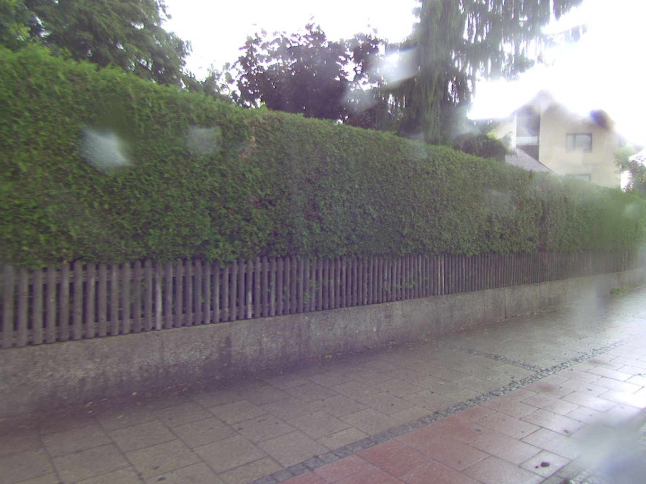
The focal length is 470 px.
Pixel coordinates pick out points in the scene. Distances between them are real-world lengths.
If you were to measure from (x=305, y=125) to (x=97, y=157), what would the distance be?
214 centimetres

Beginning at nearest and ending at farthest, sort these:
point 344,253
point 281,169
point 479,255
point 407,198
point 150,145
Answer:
point 150,145 → point 281,169 → point 344,253 → point 407,198 → point 479,255

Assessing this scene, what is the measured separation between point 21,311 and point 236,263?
5.77 ft

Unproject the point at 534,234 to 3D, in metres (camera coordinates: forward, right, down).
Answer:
(8.37, 3.76, -0.13)

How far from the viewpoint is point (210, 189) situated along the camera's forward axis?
4202 millimetres

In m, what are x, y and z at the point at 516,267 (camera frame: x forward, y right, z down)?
(8.11, 3.35, 0.43)

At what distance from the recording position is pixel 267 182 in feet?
15.1

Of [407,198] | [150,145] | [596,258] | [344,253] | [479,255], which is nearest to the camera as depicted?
[150,145]

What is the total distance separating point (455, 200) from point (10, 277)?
5365 millimetres

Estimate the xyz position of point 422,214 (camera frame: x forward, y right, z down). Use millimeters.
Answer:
(6131, 1295, -352)

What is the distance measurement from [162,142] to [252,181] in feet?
2.95

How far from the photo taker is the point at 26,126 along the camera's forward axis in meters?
3.29

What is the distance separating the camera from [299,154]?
483 centimetres

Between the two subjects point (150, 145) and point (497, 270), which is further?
point (497, 270)

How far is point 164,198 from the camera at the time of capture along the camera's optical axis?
395 cm

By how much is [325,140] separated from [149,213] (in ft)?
6.85

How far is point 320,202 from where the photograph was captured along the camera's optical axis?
5015 millimetres

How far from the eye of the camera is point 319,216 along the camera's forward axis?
201 inches

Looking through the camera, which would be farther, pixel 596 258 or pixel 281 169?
pixel 596 258

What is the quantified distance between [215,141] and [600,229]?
9829 mm

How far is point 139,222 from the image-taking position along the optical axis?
3821 millimetres

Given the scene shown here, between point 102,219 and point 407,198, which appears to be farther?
point 407,198

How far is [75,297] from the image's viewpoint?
11.8 feet
